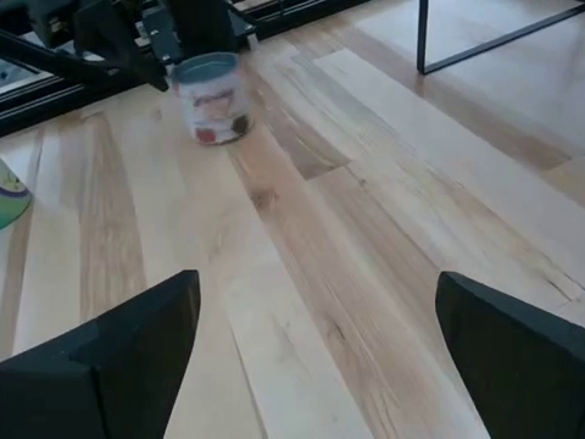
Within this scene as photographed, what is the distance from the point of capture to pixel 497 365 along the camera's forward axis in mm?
81

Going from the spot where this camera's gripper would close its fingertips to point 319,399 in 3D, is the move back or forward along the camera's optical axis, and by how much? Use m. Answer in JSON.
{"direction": "forward", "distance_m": 0.078}

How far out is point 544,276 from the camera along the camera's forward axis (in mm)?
210

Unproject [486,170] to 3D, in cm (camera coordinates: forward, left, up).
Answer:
(27.3, -13.3, 3.4)

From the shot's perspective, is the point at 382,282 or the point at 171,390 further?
the point at 382,282

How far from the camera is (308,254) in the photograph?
25.2cm

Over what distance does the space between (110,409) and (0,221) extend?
13.79 inches

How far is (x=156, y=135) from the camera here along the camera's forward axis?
39.5cm

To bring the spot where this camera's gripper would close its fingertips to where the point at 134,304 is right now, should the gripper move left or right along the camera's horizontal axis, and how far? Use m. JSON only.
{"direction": "left", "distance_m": 0.042}

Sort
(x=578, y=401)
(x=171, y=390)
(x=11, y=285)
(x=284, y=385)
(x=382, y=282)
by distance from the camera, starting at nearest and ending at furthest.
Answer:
1. (x=578, y=401)
2. (x=171, y=390)
3. (x=284, y=385)
4. (x=382, y=282)
5. (x=11, y=285)

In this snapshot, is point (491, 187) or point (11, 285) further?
point (11, 285)

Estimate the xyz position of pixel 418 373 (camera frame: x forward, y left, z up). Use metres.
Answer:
(0.187, -0.060, -0.073)

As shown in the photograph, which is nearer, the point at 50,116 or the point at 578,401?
the point at 578,401

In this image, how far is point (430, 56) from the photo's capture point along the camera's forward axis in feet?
1.306

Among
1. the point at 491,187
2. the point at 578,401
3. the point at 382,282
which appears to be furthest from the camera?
the point at 491,187

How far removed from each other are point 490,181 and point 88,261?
0.288m

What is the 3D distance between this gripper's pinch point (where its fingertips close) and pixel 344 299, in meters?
0.119

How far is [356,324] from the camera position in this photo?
211mm

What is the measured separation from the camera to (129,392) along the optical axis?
67mm

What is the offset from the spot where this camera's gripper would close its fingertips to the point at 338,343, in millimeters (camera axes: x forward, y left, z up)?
(97, -14, -45)

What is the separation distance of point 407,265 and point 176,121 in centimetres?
28.6

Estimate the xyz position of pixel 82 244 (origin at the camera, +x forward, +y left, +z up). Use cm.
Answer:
(30.0, 16.1, -1.9)

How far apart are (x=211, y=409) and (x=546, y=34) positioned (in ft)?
1.449

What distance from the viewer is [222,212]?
295mm

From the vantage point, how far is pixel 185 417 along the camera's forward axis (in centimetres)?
19.3

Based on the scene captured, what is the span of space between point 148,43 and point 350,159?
1.340 feet

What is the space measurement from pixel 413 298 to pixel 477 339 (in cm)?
13.2
